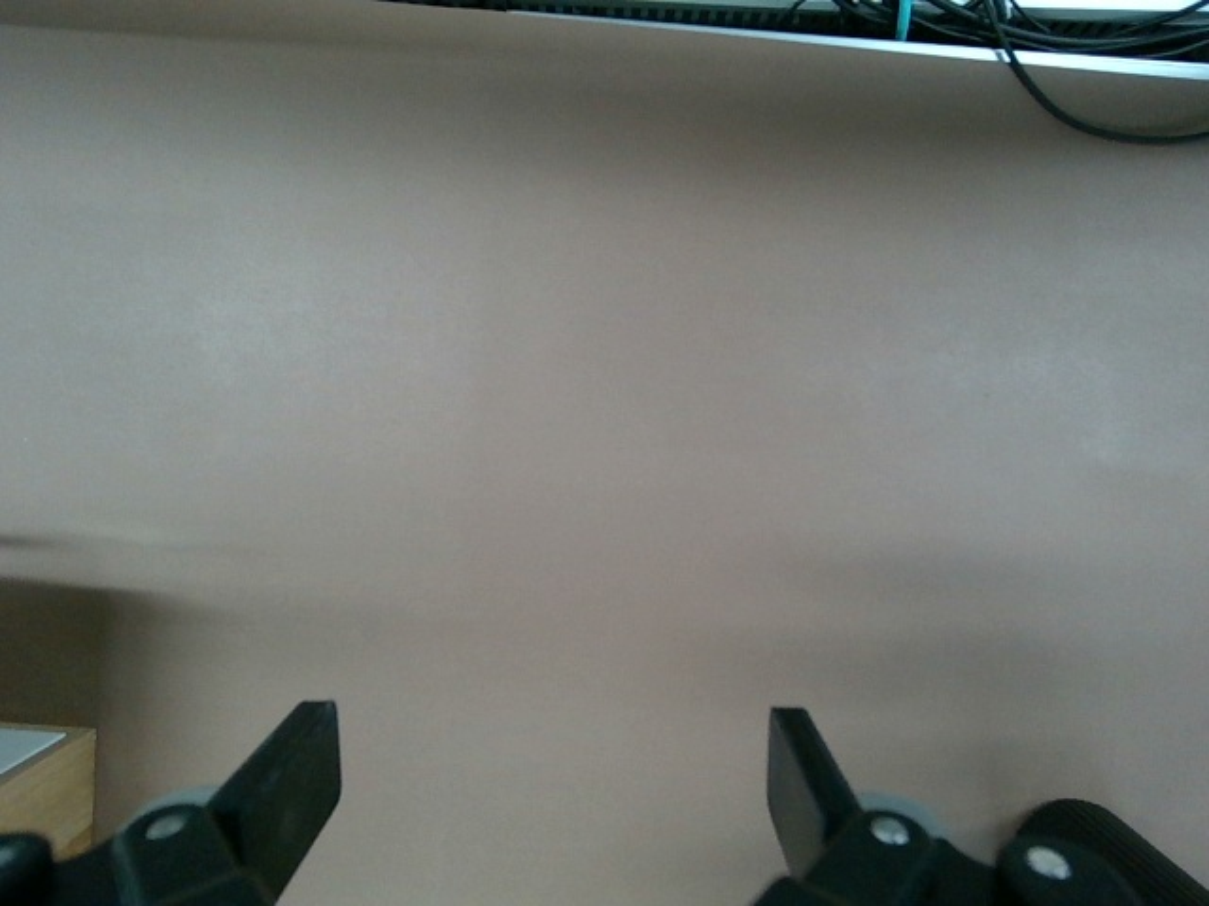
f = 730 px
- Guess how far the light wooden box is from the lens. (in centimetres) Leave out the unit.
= 51.5
